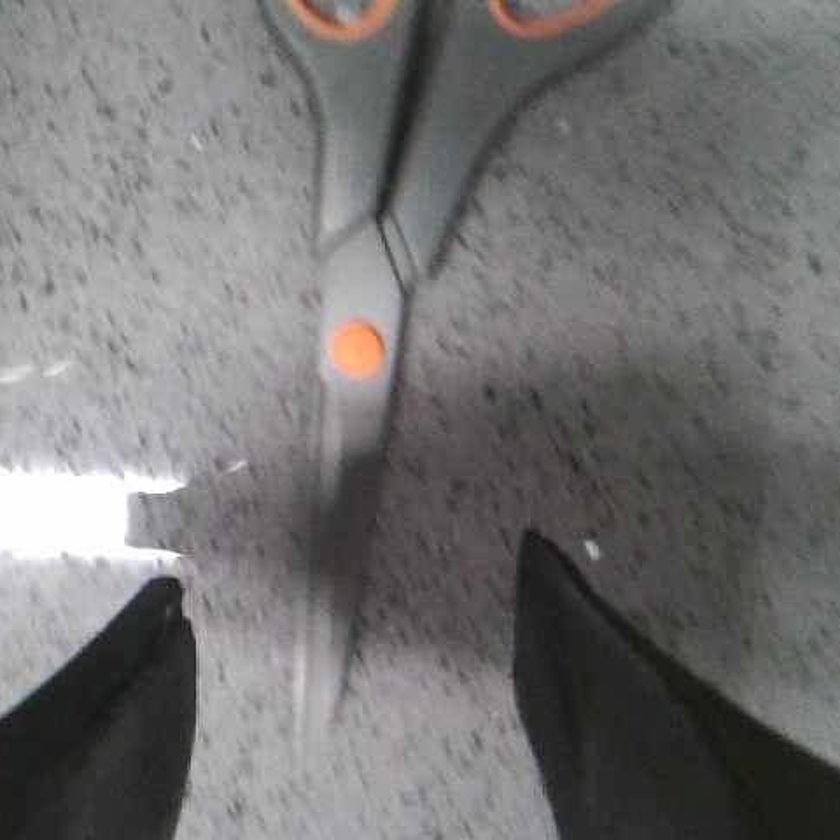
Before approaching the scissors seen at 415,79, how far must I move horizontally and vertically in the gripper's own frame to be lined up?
1.0 centimetres to the right; 7.0 centimetres up
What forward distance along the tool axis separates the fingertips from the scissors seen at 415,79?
Roughly 7.4 centimetres
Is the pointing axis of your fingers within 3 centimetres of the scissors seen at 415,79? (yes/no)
No
